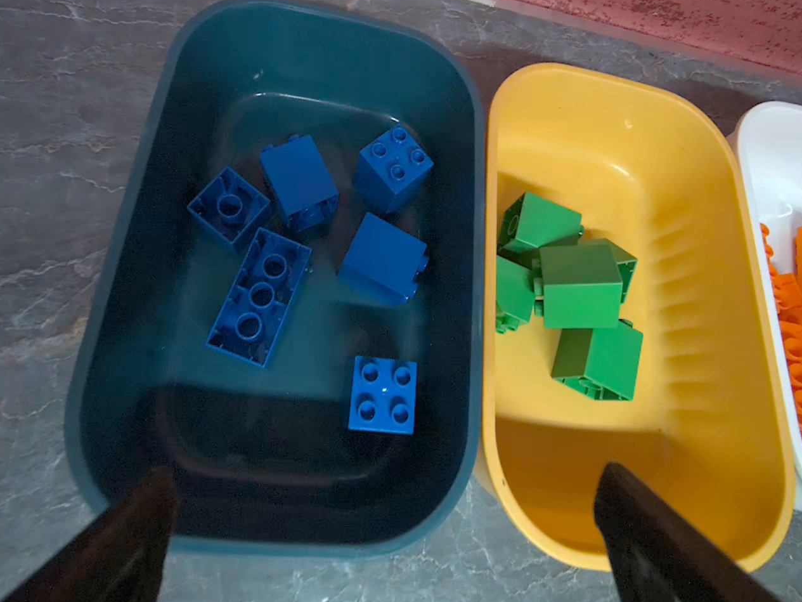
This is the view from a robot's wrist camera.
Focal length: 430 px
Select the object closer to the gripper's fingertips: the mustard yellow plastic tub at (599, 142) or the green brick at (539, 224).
the green brick
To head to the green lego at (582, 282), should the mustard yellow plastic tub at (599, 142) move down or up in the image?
down
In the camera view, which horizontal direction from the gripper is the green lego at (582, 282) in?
right
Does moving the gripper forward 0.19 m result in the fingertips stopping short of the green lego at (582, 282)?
no
